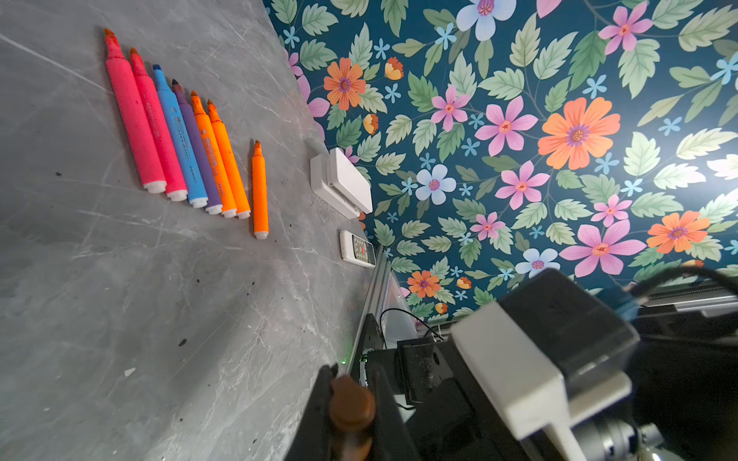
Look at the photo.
Question: Let me know how far beyond point (57, 273) point (235, 104) sits along the viewing direction. In m, please.
Answer: approx. 0.172 metres

Question: Say whether point (186, 232) is located less than 0.1 metres from the camera that shot this.
Answer: no

Question: How much farther from the camera is point (323, 173) than point (281, 247), in m?
Answer: approx. 0.099 metres

Question: Determine whether point (243, 267) is positioned farther from the camera than point (423, 62).
Answer: no

Question: what's the real distance point (57, 273) to point (281, 247)
In m, please.
Answer: approx. 0.200 metres

